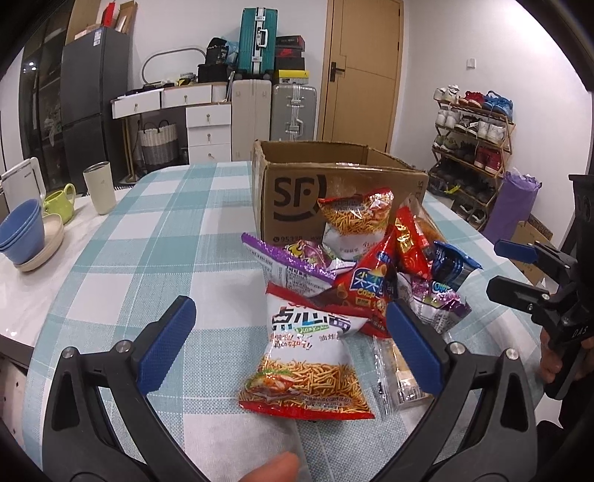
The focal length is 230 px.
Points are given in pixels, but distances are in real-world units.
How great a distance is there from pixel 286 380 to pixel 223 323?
0.120m

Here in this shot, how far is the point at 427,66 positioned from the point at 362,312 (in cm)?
342.9

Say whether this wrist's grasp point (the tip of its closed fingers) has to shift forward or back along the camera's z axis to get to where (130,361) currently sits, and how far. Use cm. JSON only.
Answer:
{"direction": "back", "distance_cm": 7.7}

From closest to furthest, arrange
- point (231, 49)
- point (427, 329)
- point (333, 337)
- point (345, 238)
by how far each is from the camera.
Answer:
point (427, 329)
point (333, 337)
point (345, 238)
point (231, 49)

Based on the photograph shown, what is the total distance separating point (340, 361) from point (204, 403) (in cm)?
13.4

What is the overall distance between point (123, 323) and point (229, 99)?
2.344 meters

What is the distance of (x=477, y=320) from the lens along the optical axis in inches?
9.48

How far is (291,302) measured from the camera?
0.718 feet

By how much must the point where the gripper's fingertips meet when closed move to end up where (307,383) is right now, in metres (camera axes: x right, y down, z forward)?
(0.013, 0.080, 0.015)

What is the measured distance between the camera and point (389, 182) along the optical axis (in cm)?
30.8

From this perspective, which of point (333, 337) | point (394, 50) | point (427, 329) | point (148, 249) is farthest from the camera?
point (394, 50)

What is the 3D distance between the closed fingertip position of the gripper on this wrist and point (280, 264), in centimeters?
9.5

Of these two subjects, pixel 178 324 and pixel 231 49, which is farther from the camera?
pixel 231 49

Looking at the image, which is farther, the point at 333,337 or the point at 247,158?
the point at 247,158

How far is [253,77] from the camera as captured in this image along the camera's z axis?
1.950 m

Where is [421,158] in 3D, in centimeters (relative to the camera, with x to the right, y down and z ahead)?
(176.5, -99.8, 262.5)

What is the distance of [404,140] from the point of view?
287.9cm

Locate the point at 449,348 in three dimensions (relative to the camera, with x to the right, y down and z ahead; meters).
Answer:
(0.058, 0.043, 0.061)

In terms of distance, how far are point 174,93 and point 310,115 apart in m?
1.449

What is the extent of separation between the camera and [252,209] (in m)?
0.476

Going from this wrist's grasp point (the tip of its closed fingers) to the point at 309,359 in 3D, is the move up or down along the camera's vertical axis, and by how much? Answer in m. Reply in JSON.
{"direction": "down", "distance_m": 0.065}

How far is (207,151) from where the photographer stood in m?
2.221

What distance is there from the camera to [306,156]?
464 mm

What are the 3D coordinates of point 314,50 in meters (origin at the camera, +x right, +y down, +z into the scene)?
(0.311, -2.382, 2.290)

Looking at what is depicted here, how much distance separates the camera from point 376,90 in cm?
268.6

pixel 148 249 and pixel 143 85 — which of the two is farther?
pixel 143 85

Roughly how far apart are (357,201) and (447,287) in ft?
0.494
